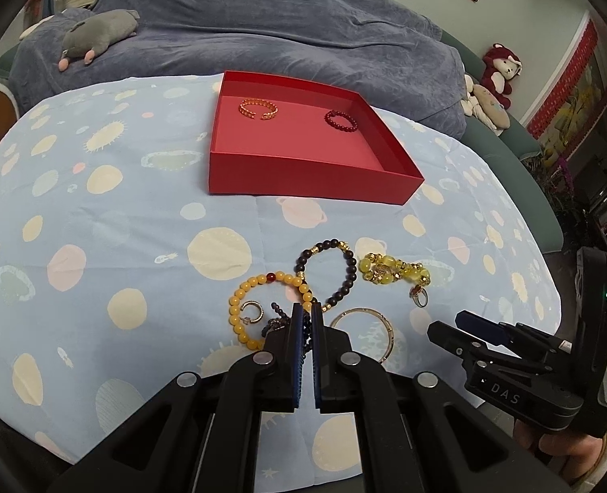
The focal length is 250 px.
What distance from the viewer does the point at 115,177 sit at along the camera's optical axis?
0.202 meters

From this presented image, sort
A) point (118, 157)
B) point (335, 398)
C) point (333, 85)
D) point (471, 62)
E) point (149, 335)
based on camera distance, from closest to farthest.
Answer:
point (335, 398) < point (149, 335) < point (118, 157) < point (333, 85) < point (471, 62)

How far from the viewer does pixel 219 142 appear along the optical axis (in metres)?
0.270

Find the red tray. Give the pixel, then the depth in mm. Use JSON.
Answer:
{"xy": [307, 177], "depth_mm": 233}

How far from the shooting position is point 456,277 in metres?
0.264

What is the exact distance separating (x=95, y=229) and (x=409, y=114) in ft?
3.822

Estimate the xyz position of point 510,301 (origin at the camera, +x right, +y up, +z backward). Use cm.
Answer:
(32.0, -8.5, -27.8)

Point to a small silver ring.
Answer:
[252, 312]

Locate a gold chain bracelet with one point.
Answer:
[258,108]

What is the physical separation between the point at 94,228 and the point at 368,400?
0.806ft

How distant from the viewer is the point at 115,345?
13.0 cm

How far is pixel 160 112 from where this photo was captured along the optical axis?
28.0 cm

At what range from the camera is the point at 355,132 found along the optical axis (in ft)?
1.244

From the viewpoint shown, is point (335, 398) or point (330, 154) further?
point (330, 154)

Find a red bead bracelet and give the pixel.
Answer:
[339,121]

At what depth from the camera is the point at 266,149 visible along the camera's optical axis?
0.286m

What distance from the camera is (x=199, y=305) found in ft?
0.555

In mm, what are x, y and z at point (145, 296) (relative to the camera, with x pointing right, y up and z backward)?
(-120, -38, -158)

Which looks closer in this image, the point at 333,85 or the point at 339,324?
the point at 339,324

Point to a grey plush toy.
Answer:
(97, 28)

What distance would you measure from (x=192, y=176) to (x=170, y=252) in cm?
9.2

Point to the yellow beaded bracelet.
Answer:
[266, 286]

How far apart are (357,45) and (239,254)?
1.322m
